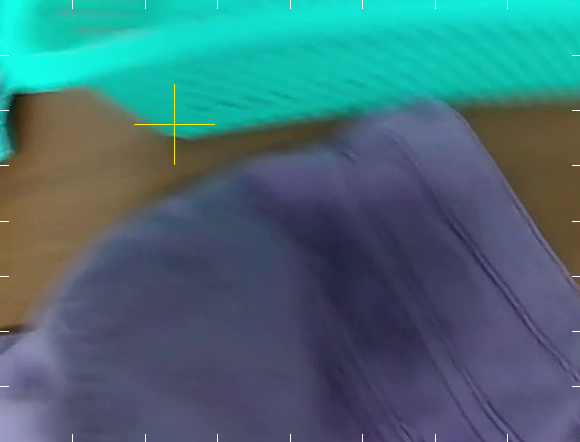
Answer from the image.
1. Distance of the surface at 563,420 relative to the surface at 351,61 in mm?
approximately 165 mm
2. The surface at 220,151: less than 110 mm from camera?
no
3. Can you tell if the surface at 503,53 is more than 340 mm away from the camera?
no
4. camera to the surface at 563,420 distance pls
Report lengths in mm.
approximately 202 mm
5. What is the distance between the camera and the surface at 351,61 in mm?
approximately 205 mm
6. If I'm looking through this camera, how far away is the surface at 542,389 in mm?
approximately 208 mm
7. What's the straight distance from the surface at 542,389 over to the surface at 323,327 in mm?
approximately 93 mm
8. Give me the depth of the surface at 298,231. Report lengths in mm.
approximately 226 mm
